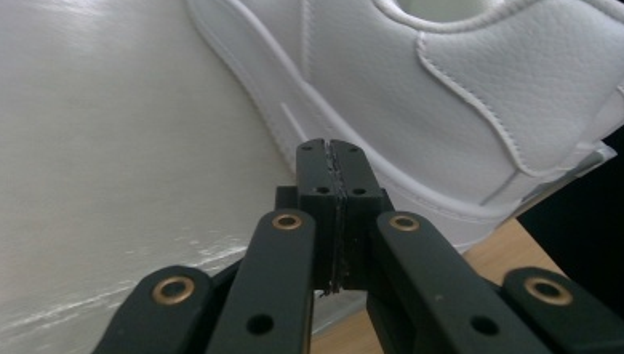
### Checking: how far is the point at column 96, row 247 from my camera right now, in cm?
The point at column 96, row 247 sits about 27.7 cm away.

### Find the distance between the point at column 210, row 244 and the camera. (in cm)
The depth is 32.0 cm.

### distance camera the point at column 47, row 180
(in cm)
Somewhere near 29.2 cm.

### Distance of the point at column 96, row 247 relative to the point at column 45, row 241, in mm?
It's about 36 mm.

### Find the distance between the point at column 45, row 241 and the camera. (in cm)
That's 26.4 cm.

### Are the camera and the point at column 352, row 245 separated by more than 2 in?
yes

